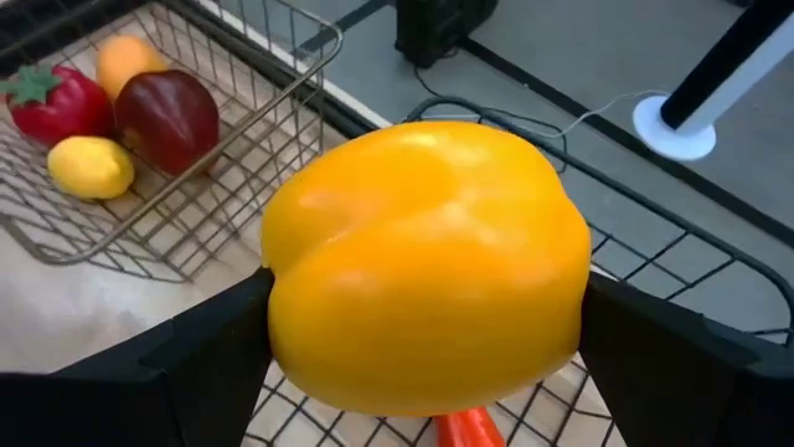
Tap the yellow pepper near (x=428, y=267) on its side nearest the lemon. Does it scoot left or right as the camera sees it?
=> Right
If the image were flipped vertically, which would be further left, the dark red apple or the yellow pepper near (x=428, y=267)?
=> The dark red apple
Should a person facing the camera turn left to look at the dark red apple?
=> No
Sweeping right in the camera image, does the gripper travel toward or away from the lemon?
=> Away from
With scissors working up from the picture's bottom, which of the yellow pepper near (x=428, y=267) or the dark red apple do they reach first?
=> The yellow pepper
